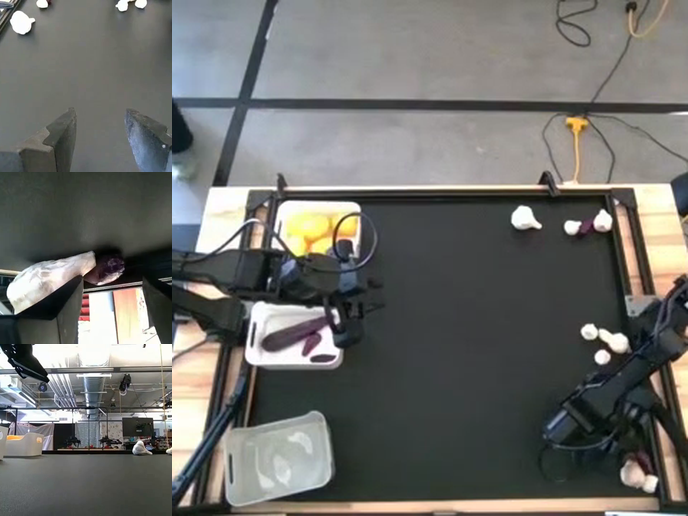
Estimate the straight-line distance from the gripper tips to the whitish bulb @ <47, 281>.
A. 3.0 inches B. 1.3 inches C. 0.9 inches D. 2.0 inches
D.
